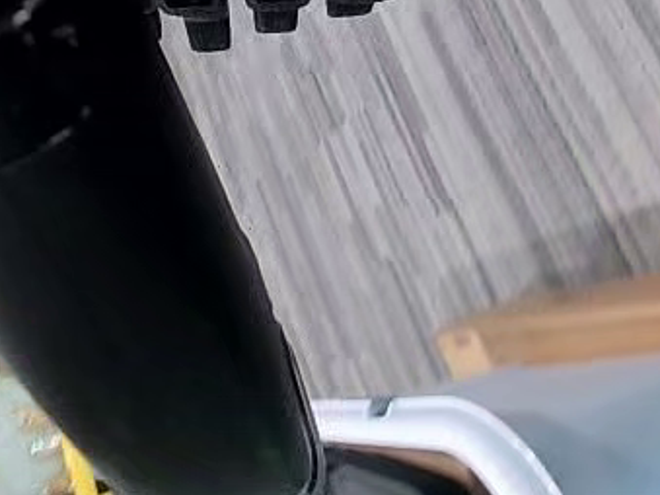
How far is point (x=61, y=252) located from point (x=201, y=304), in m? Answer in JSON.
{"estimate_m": 0.021}
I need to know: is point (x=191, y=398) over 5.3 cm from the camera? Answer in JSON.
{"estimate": true}
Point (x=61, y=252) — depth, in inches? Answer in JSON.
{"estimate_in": 2.4}
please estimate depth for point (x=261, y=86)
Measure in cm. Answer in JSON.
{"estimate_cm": 125.1}
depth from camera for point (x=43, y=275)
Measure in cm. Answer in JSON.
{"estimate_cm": 6.2}
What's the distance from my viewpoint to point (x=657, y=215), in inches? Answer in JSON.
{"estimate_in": 27.6}
